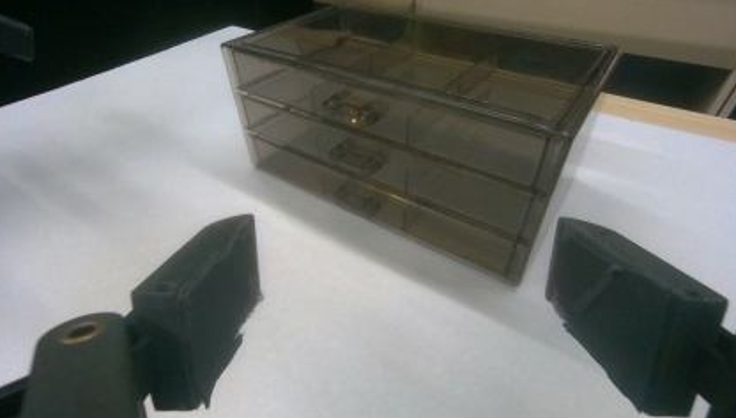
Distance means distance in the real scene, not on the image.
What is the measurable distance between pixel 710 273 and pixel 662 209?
0.060 metres

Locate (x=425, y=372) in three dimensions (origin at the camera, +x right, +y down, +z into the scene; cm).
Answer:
(3.0, 8.4, 19.7)

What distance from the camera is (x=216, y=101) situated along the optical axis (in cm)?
43.4

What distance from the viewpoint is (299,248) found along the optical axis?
264 millimetres

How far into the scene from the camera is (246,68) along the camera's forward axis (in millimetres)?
269

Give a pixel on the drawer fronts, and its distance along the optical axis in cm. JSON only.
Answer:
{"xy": [354, 151], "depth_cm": 25.0}

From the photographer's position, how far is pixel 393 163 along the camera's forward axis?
236 mm

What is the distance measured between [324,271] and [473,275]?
94mm

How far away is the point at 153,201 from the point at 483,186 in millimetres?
256

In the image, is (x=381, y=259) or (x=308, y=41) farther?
(x=308, y=41)

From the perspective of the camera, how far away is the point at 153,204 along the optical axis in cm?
30.5

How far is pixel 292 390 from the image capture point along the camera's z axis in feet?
0.633

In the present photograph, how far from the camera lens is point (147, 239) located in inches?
10.83

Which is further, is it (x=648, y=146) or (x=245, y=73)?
(x=648, y=146)

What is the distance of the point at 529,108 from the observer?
0.286 meters

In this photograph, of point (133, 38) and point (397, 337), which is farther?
point (133, 38)

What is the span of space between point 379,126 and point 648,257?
0.171 meters

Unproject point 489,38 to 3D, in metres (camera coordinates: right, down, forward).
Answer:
(0.091, -0.128, 0.287)
